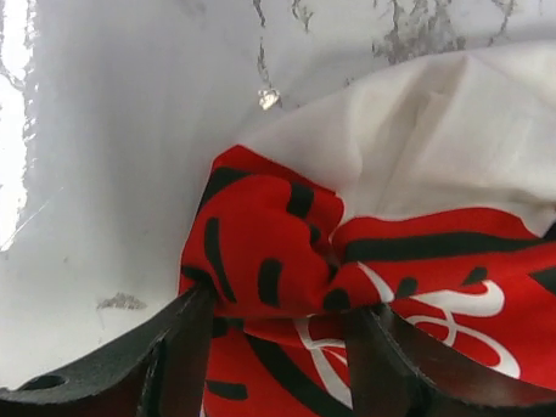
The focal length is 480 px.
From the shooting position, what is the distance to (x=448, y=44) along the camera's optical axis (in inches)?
5.49

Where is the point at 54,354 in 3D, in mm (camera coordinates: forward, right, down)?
(150, -72, 47)

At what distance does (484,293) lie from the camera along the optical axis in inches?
5.66

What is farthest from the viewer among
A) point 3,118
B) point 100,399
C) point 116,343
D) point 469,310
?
point 469,310

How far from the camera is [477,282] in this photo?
0.423 ft

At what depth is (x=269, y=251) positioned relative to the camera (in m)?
0.119

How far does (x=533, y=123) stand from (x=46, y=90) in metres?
0.128

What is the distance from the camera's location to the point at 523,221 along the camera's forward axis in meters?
0.138

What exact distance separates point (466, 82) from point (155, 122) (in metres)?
0.084

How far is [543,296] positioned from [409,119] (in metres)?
0.073

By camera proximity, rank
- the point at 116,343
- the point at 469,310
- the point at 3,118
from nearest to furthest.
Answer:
the point at 116,343 → the point at 3,118 → the point at 469,310

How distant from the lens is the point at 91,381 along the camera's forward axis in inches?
2.85

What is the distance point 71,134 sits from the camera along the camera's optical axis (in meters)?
0.123

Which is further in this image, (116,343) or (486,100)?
(486,100)

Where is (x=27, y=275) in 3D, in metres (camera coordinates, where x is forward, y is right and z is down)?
(0.136, -0.072, 0.019)

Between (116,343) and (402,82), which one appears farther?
(402,82)

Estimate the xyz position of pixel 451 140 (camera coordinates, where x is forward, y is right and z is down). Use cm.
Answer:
(13.1, 4.8, -1.9)

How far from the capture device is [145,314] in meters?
0.152

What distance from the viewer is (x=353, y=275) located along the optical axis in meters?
0.122

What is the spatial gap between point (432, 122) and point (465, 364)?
2.85 inches

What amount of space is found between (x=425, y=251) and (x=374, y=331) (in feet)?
0.126

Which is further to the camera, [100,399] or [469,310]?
[469,310]

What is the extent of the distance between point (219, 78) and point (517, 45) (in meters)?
0.088
